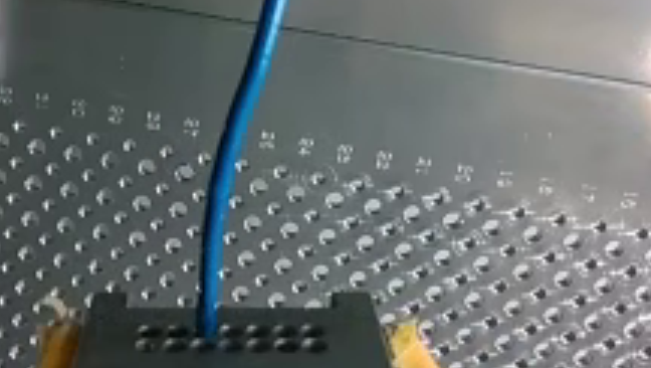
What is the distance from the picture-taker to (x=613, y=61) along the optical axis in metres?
0.45

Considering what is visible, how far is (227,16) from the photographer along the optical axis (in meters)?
0.45

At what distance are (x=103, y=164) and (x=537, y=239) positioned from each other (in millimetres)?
227

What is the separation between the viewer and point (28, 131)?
0.47 meters

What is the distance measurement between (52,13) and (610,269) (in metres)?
0.31

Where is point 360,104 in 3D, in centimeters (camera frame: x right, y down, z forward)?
(1.7, -4.0, 46.0)

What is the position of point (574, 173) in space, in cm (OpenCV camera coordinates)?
(12.1, -0.5, 46.7)

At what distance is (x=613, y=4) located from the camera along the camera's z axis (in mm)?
448

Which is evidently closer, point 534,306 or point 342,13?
point 342,13

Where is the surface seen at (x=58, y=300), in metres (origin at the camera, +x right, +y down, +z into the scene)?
(-0.145, 0.063, 0.479)

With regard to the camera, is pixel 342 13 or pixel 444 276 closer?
pixel 342 13

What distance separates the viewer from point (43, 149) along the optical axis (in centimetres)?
46.9

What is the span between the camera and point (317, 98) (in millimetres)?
459

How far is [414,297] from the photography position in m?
0.48

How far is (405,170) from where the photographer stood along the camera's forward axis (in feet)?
1.53

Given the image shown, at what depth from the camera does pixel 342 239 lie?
0.48 m

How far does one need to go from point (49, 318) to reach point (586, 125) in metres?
0.30

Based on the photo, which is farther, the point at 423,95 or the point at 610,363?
the point at 610,363

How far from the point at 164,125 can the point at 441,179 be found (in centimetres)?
14.4

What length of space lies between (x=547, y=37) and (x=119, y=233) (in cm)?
23.6

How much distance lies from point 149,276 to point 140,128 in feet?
0.27
